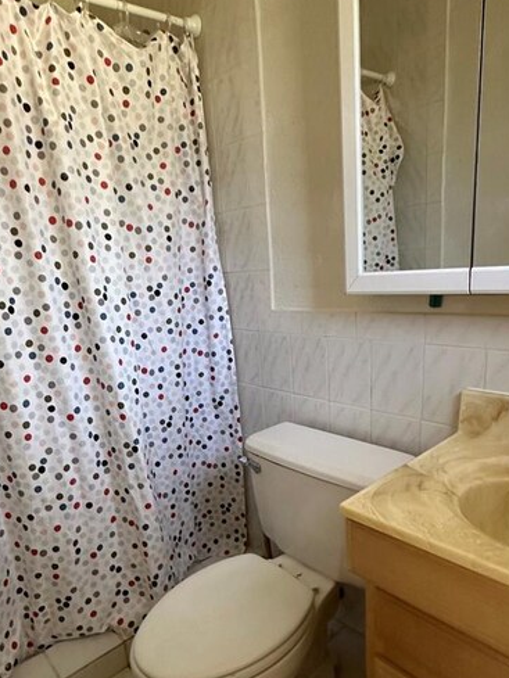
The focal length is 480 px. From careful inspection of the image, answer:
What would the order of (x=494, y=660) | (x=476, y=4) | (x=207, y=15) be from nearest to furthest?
(x=494, y=660), (x=476, y=4), (x=207, y=15)

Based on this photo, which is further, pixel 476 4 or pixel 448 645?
pixel 476 4

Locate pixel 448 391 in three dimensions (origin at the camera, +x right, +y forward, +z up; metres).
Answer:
(0.44, 1.12, -0.13)

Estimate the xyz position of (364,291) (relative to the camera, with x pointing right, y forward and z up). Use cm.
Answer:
(26, 118, 10)

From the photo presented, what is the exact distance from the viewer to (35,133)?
127 cm

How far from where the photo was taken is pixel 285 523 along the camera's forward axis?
1271 mm

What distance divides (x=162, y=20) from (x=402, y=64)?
790mm

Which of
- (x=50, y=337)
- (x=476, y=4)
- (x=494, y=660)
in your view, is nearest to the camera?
(x=494, y=660)

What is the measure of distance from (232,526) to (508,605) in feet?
4.00

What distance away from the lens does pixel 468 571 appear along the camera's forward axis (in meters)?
0.66

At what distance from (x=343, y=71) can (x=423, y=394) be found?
0.76 meters

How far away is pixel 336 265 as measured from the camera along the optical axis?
1320mm

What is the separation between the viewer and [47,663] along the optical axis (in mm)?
1348

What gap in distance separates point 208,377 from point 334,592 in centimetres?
79

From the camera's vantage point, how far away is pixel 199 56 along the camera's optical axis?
1.60 m

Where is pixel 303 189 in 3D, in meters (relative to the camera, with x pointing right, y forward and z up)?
(0.13, 1.37, 0.39)

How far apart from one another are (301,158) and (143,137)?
478 millimetres

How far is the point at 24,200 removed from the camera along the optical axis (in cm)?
124

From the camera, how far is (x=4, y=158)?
123 centimetres

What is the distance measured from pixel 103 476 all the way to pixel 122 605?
0.46m

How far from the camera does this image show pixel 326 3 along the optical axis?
1241 mm

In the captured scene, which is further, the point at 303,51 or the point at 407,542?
the point at 303,51

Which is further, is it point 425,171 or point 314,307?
point 314,307
